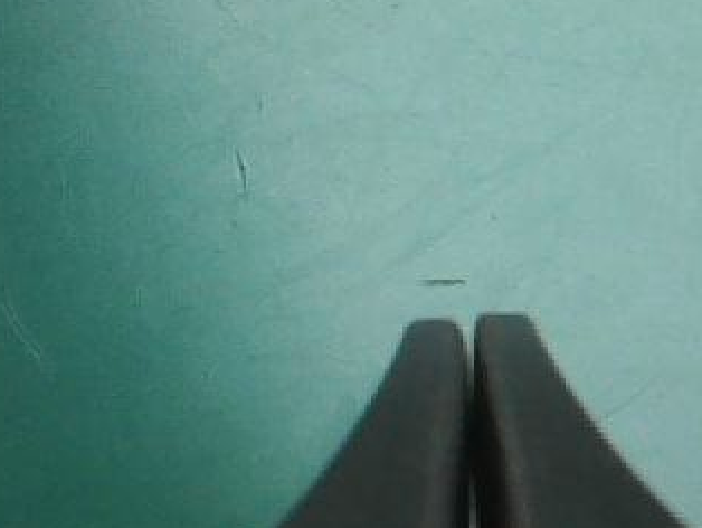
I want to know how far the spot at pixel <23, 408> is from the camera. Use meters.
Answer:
0.236
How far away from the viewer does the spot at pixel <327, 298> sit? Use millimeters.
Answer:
239
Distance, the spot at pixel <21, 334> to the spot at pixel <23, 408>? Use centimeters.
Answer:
1.5
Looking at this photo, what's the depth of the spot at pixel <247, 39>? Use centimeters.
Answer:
25.6
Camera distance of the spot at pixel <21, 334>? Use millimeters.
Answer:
240
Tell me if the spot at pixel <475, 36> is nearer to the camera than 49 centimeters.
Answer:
Yes.
